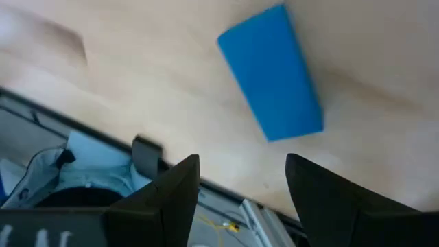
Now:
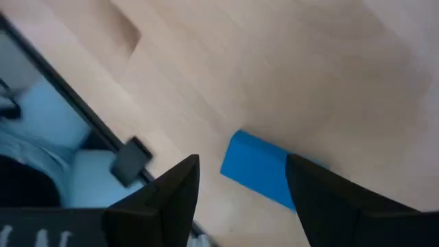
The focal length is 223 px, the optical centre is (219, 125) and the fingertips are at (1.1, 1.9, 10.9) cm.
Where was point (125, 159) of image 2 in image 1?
[140, 159]
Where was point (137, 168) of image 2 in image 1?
[154, 163]
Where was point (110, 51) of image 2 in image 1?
[70, 67]
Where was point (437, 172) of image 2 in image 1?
out of view
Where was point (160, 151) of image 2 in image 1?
[164, 139]
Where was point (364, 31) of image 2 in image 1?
out of view
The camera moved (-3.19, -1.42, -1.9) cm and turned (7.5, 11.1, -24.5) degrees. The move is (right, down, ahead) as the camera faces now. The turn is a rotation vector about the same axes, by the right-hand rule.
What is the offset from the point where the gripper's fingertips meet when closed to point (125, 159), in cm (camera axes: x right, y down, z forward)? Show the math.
In image 1: (140, 159)
Lens distortion: small
Without the rotation = (140, 159) rotated by (-7.5, -11.1, 24.5) degrees = (71, 143)
Shift in x = 71 - 125 = -54 px
Pixels from centre = 71 - 219 = -148 px
Depth = (focal length × move right - pixels from centre × move ahead) / shift = (223 × (-3.19) - (-148) × (-1.9)) / (-54) = (-711.37 - 281.2) / (-54) = -992.57 / (-54) = 18.4 cm
Right of the camera = (x - centre x) × depth / focal length = (125 - 219) × 18.4 / 223 = -7.8 cm
Down from the camera = (y - centre y) × depth / focal length = (159 - 125) × 18.4 / 223 = 2.8 cm
Offset = (right, down, depth) - fingertips = (-7.8, 2.8, 18.4) - (1.1, 1.9, 10.9) = (-8.9, 0.9, 7.5) cm
Between the fingers? no
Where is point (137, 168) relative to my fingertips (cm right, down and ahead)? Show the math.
In image 1: (154, 163)
Lens distortion: small
Without the rotation = (154, 163) rotated by (-7.5, -11.1, 24.5) degrees = (85, 154)
Shift in x = 85 - 137 = -52 px
Pixels from centre = 85 - 219 = -134 px
Depth = (focal length × move right - pixels from centre × move ahead) / shift = (223 × (-3.19) - (-134) × (-1.9)) / (-52) = (-711.37 - 254.6) / (-52) = -965.97 / (-52) = 18.6 cm
Right of the camera = (x - centre x) × depth / focal length = (137 - 219) × 18.6 / 223 = -6.8 cm
Down from the camera = (y - centre y) × depth / focal length = (168 - 125) × 18.6 / 223 = 3.6 cm
Offset = (right, down, depth) - fingertips = (-6.8, 3.6, 18.6) - (1.1, 1.9, 10.9) = (-7.9, 1.7, 7.7) cm
Between the fingers? no
